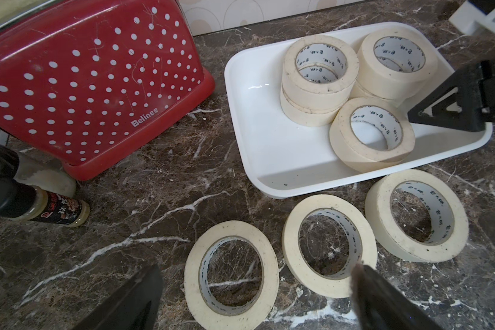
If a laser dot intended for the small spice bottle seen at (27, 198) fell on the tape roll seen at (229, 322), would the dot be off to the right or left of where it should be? right
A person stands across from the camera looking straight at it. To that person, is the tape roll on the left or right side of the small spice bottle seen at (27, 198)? left
